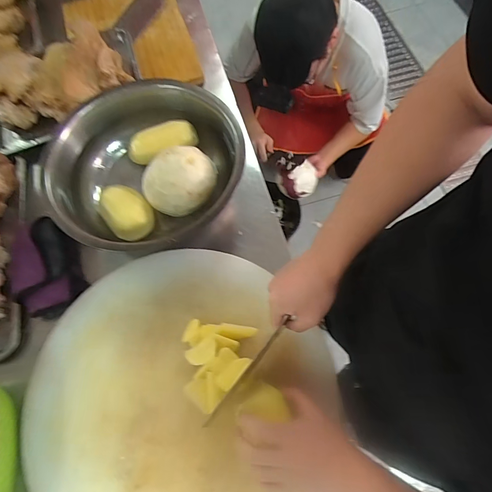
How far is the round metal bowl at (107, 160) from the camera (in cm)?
63.4
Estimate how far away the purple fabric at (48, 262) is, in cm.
61.5
